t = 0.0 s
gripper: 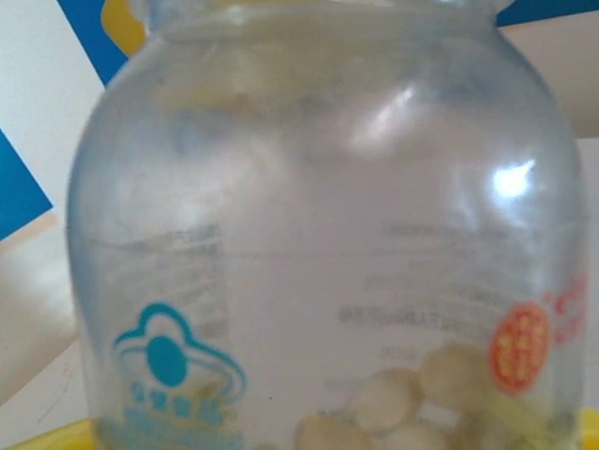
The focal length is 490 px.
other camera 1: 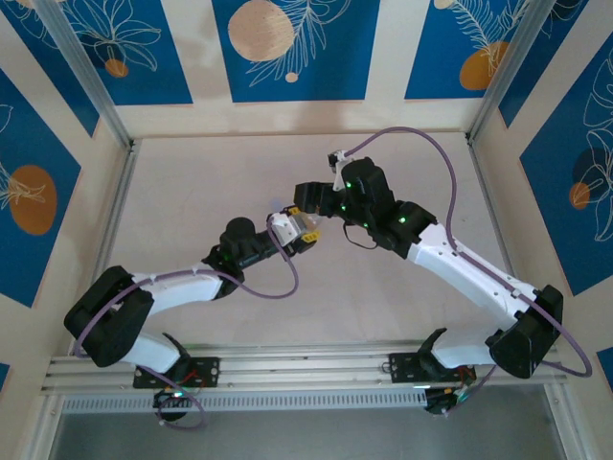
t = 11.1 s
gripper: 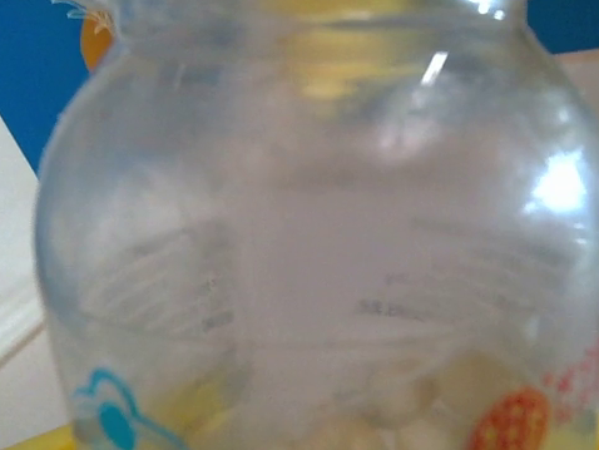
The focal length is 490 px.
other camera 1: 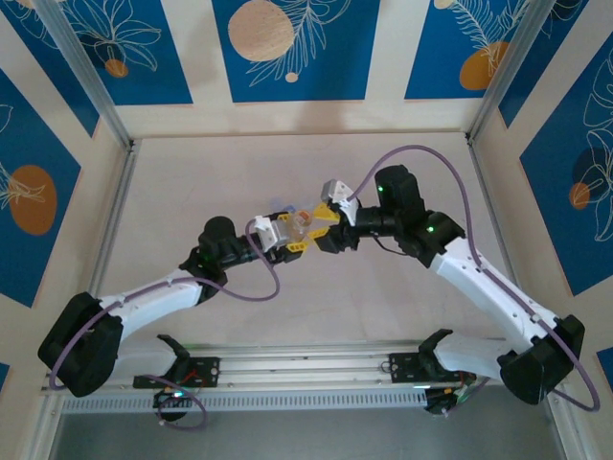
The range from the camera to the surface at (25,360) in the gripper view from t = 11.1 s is 56 cm.
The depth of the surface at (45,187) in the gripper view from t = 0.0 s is 54 cm.
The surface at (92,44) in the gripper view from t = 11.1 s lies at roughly 70 cm from the camera.
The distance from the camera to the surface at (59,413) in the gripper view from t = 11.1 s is 47 cm.
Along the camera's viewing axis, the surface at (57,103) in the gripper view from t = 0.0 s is 55 cm out.
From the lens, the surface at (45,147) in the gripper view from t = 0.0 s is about 54 cm away.
